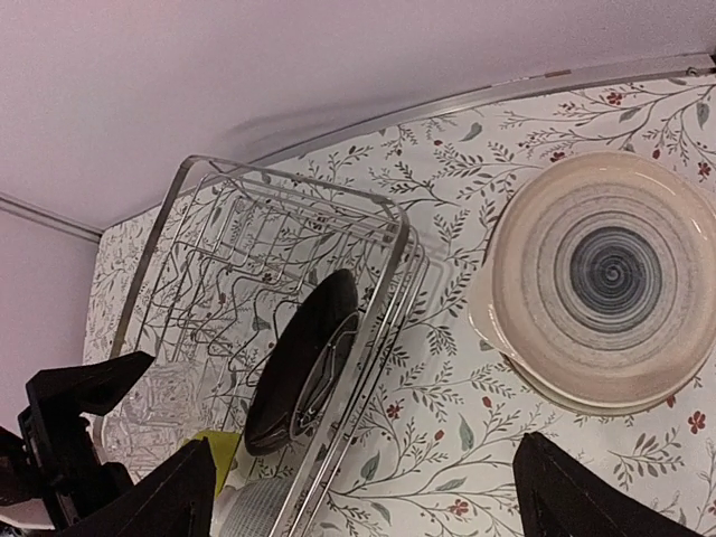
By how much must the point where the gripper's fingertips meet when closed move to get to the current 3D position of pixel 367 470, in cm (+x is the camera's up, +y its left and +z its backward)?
(-13.7, -0.6, -22.8)

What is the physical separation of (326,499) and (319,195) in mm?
331

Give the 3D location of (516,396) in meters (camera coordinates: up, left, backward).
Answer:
(-0.105, -0.126, -0.278)

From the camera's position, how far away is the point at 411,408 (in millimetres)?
318

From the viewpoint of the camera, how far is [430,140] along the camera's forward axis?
378 millimetres

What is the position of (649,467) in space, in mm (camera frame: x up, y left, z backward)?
(-155, -223, -207)

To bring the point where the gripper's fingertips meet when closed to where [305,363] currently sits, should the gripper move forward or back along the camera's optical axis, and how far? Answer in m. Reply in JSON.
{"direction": "forward", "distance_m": 0.130}

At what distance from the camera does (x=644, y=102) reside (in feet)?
0.886

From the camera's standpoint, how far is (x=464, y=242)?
33.3cm

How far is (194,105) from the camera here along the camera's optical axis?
405 mm

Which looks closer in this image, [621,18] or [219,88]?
[621,18]

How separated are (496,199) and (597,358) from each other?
0.547 feet

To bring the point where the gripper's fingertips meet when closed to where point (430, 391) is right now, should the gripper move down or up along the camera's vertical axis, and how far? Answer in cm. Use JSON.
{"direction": "down", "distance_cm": 5.5}

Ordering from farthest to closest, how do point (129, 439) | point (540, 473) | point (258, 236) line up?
point (258, 236)
point (129, 439)
point (540, 473)

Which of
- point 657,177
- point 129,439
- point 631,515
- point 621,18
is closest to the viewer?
point 631,515

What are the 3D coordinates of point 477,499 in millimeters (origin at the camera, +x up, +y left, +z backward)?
(-194, -98, -268)

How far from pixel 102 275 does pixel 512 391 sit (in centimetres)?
80.5

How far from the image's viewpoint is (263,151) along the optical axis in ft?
1.642

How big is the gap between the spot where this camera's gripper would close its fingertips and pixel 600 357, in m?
0.212

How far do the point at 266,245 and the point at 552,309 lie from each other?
1.079ft

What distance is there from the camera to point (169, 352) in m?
0.507

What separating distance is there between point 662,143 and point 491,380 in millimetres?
264

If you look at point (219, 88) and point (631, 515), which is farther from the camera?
point (219, 88)

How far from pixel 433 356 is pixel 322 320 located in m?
0.132

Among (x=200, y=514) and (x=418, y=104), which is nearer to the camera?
(x=200, y=514)

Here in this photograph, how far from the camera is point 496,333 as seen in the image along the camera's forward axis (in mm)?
251

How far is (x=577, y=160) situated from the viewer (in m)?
0.253
